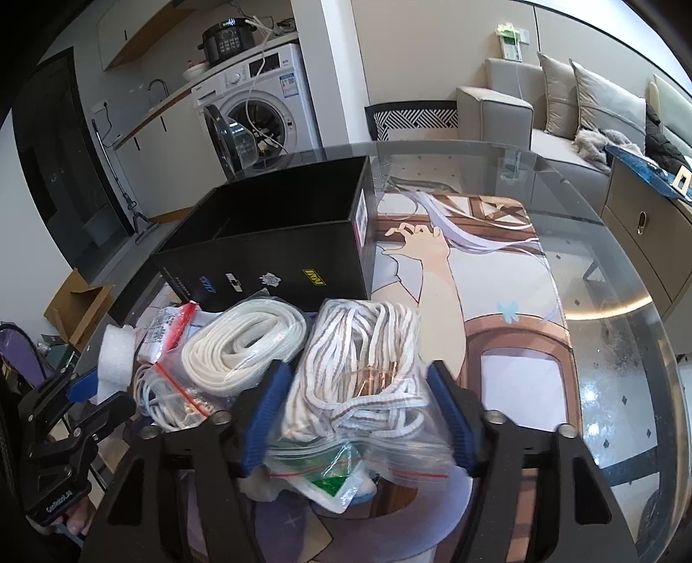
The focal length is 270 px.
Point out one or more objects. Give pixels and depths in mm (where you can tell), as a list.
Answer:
- glass table (627, 368)
- printed mat (498, 303): 171 mm

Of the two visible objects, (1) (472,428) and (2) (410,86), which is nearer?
(1) (472,428)

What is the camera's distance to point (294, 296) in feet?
0.530

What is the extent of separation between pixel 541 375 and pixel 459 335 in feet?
0.202

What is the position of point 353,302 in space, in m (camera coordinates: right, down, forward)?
(-0.003, 0.001, 0.141)

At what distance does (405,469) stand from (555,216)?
1.011 feet

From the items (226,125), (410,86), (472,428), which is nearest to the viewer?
(472,428)

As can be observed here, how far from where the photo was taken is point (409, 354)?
0.111 m

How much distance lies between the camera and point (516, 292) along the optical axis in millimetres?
175

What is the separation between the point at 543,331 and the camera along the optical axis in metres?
0.149

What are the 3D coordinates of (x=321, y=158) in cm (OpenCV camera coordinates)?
(-7.9, -29.7, 50.1)

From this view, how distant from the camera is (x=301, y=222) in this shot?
0.253m

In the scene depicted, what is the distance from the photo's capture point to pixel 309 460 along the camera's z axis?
0.085 m

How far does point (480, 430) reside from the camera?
71 millimetres

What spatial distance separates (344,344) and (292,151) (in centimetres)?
119.6

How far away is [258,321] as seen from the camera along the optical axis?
0.152 meters

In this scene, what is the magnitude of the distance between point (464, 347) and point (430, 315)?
0.110ft

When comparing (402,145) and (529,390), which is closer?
(529,390)
